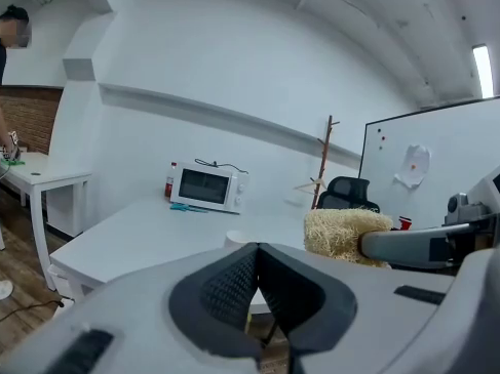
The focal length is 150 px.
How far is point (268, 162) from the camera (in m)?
1.444
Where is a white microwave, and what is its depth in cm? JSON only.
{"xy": [199, 185], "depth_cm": 84.1}
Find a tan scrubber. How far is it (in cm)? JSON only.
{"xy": [332, 232], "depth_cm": 12.7}
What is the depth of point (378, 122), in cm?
117.5
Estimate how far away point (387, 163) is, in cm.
102.1
